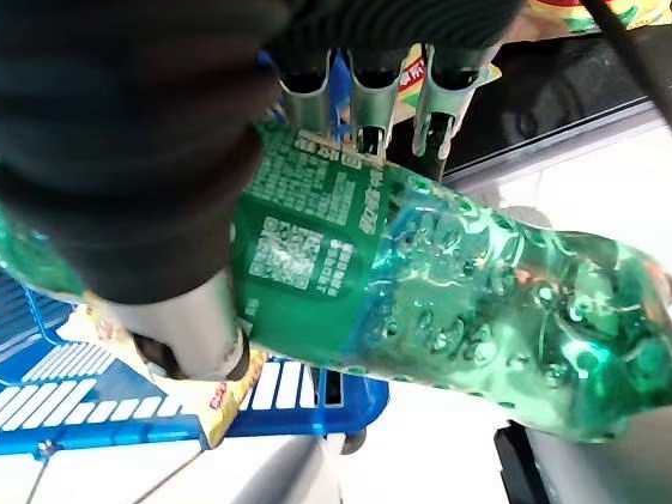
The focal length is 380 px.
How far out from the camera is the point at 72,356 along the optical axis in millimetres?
381

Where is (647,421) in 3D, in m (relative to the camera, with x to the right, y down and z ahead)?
(0.128, 0.070, 0.162)

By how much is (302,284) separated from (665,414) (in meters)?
0.167

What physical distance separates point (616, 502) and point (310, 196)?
163 millimetres

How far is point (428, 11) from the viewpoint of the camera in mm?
71

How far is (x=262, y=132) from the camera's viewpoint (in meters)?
0.105

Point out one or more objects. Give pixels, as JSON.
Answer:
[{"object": "green bottle", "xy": [425, 277]}]

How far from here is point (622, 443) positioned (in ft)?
0.523

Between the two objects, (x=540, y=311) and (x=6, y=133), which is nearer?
(x=6, y=133)

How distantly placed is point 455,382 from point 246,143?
9.3 centimetres

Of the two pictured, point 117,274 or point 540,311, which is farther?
point 540,311

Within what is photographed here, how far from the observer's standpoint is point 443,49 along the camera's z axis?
113 millimetres

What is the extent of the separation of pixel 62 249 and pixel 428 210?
8.5 centimetres

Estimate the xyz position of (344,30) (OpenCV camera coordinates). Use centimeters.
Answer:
(0.1, -4.2, 7.4)

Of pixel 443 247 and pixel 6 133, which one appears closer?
pixel 6 133

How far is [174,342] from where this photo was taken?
81 mm

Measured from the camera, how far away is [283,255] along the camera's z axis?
102mm

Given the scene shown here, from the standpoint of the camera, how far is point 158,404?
0.991 feet
